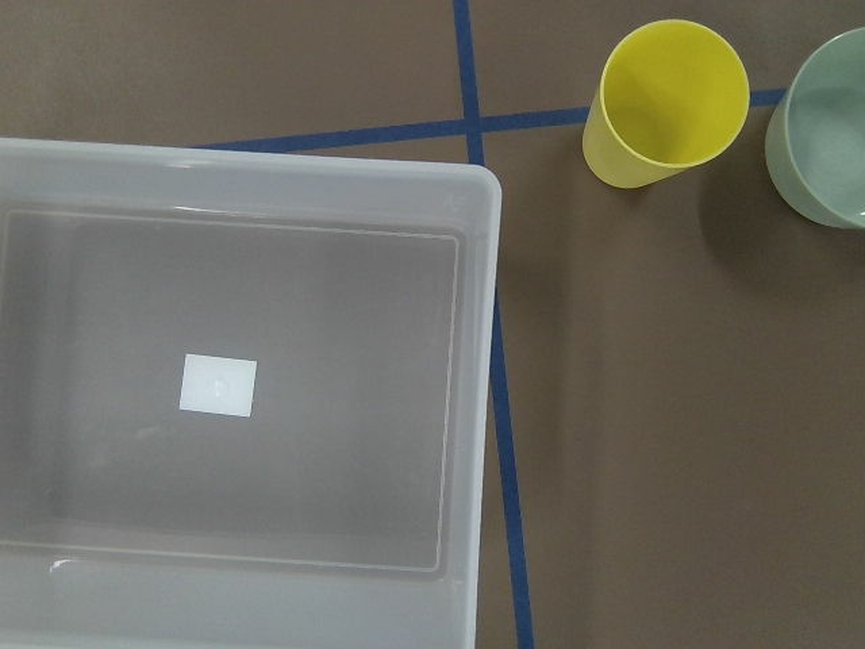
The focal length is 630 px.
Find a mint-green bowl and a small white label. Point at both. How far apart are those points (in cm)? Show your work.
Mint-green bowl: at (815, 135), depth: about 40.3 cm
Small white label: at (218, 386), depth: about 39.3 cm
Gap in the image plane: about 41.2 cm
Depth gap = 40.3 - 39.3 = 1.0 cm
Total distance = sqrt(gap in the image plane^2 + depth gap^2) = sqrt(41.2^2 + 1.0^2) = 41.2 cm
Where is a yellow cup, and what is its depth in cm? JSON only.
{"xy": [671, 98], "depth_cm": 38.4}
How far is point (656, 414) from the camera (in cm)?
39.3
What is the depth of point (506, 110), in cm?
40.3
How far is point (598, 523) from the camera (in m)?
0.390
